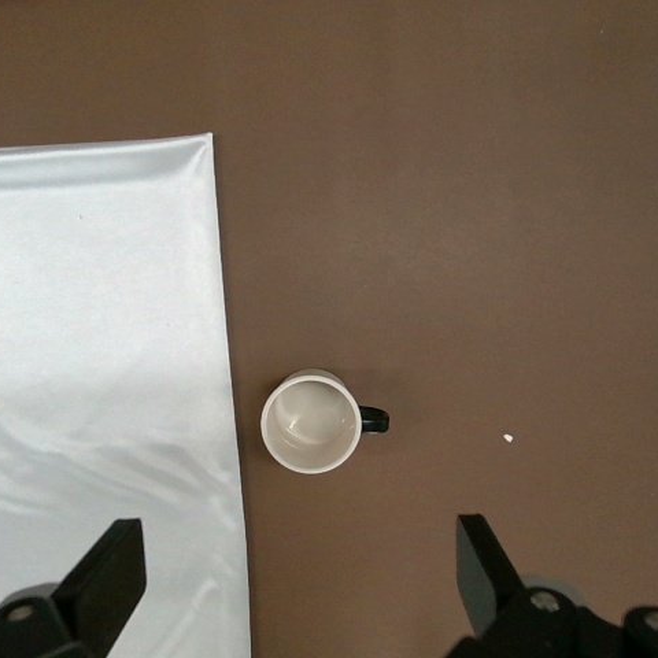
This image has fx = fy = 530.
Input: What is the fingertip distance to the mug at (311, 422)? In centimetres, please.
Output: 42.9 cm
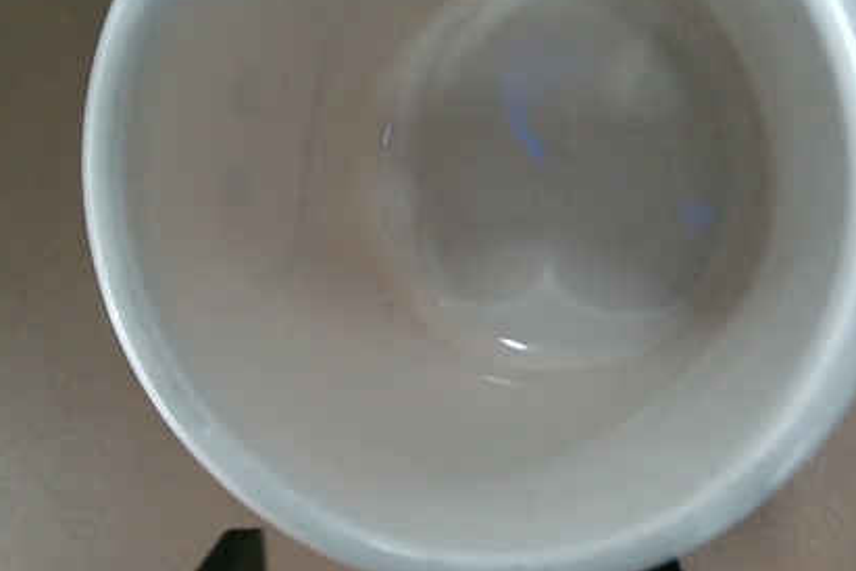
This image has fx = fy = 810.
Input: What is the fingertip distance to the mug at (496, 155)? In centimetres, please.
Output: 8.4 cm
